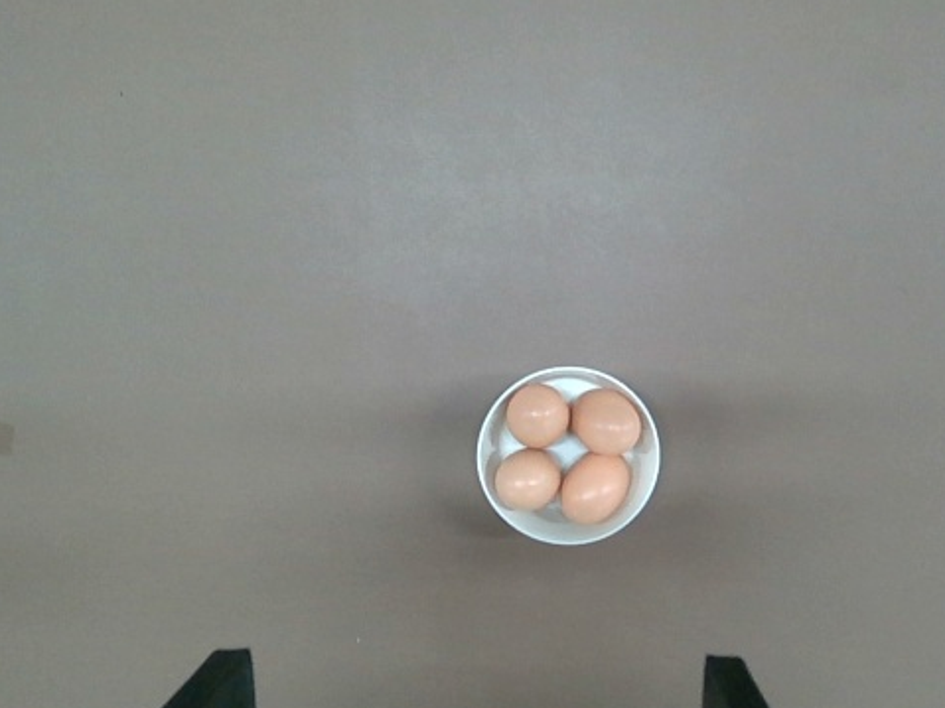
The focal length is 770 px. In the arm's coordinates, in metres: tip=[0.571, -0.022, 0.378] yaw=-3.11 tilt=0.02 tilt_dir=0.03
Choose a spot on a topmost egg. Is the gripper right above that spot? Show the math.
Topmost egg: pixel (537, 415)
Where the gripper would land: (522, 426)
Gap right in the image ≈ 0.009 m
Gap up in the image ≈ 0.008 m
Image right, in the arm's axes = (cos(yaw), sin(yaw)) = (cos(-3.11), sin(-3.11)) = (-1.000, -0.032)
Image up, in the arm's axes = (-sin(yaw), cos(yaw)) = (0.032, -1.000)
Move = gap right × image right + gap up × image up = 0.009 × (-1.000, -0.032) + 0.008 × (0.032, -1.000) = (-0.009, -0.008) m
Target = tip + move = (0.571, -0.022) + (-0.009, -0.008) = (0.562, -0.030) m
Distance to move = √((-0.009)² + (-0.008)²) = 0.012 m
Lined up (within 0.02 m)? 0.012 < 0.02, so yes
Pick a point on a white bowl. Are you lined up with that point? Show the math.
White bowl: pixel (551, 527)
Where the gripper would land: (522, 426)
Gap right in the image ≈ 0.018 m
Gap up in the image ≈ -0.073 m
Image right, in the arm's axes = (cos(yaw), sin(yaw)) = (cos(-3.11), sin(-3.11)) = (-1.000, -0.032)
Image up, in the arm's axes = (-sin(yaw), cos(yaw)) = (0.032, -1.000)
Move = gap right × image right + gap up × image up = 0.018 × (-1.000, -0.032) + (-0.073) × (0.032, -1.000) = (-0.020, 0.072) m
Target = tip + move = (0.571, -0.022) + (-0.020, 0.072) = (0.551, 0.050) m
Distance to move = √((-0.020)² + 0.072²) = 0.075 m
Lined up (within 0.02 m)? 0.075 ≥ 0.02, so no
